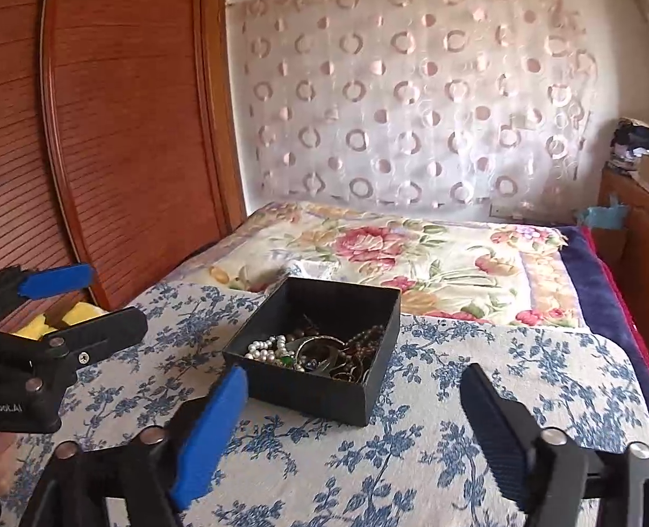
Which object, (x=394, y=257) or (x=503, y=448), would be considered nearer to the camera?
(x=503, y=448)

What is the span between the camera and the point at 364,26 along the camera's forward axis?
164.7 centimetres

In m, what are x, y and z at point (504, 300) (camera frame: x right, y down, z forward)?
(0.497, 0.099, 0.818)

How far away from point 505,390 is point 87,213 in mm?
1073

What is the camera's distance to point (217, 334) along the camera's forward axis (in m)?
0.379

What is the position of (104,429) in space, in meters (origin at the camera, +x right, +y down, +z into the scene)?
(-0.232, 0.164, 0.253)

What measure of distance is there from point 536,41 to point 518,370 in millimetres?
2023

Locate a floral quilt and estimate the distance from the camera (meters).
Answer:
[409, 254], 1.124 meters

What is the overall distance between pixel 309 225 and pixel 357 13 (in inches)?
56.25

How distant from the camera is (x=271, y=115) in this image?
212.2 cm

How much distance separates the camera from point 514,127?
1619 mm

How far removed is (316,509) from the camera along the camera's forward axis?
187 millimetres

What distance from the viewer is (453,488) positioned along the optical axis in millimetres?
184

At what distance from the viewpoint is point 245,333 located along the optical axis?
0.298 meters

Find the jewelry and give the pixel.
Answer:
[318, 351]

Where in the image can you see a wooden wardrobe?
(86, 109)

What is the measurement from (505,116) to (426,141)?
526 mm

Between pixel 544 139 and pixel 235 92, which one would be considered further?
pixel 235 92

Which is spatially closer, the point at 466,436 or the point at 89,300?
the point at 466,436

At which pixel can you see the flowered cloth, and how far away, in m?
(409,512), 0.174 m

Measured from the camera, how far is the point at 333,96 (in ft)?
6.330
